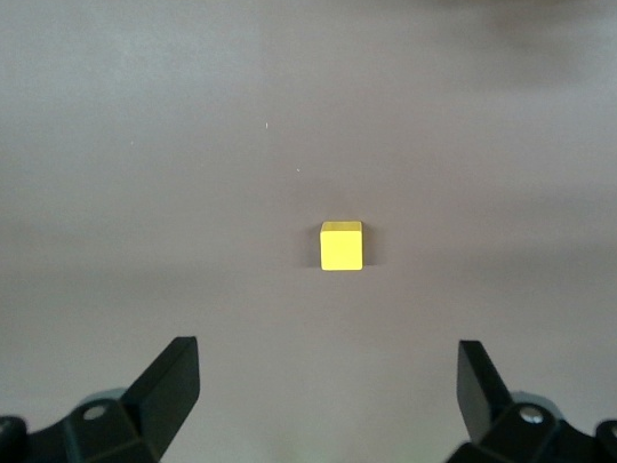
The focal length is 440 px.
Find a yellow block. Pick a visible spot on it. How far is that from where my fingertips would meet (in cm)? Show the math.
Where the fingertips would meet: pixel (332, 351), depth ≈ 16.4 cm
Yellow block: pixel (342, 252), depth ≈ 53.1 cm
Forward = object depth - fingertip depth = 53.1 - 16.4 = 36.7 cm
Right of the fingertips ≈ -1.2 cm
Down from the fingertips ≈ 1.4 cm
Straight-line distance = √(forward² + right² + down²) = √(36.7² + (-1.2)² + 1.4²) = 36.7 cm
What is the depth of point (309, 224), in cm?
58.0
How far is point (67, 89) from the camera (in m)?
0.547
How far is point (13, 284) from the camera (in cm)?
59.9
